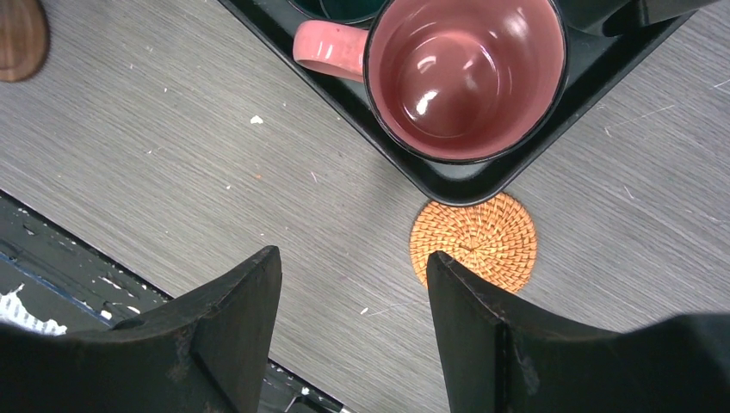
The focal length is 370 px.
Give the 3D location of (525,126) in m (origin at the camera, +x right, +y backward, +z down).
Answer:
(0.074, -0.167, -0.038)

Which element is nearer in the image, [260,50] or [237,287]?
[237,287]

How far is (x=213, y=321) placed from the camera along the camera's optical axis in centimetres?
8.1

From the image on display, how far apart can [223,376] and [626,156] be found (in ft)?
0.97

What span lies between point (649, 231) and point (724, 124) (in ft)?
0.28

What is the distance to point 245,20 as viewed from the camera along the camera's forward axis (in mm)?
262

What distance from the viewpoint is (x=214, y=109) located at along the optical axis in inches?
12.04

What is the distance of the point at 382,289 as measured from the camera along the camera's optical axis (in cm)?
32.0

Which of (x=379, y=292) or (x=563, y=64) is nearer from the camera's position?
(x=563, y=64)

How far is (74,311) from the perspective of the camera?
0.37 metres

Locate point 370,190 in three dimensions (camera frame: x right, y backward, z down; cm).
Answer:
(0.8, -30.1, -1.7)

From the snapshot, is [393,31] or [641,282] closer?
[393,31]

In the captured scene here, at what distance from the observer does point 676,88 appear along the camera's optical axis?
251mm

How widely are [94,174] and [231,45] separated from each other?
0.18 metres

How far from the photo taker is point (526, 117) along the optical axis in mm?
171

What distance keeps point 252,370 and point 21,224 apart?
396mm

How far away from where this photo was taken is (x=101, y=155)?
13.09 inches
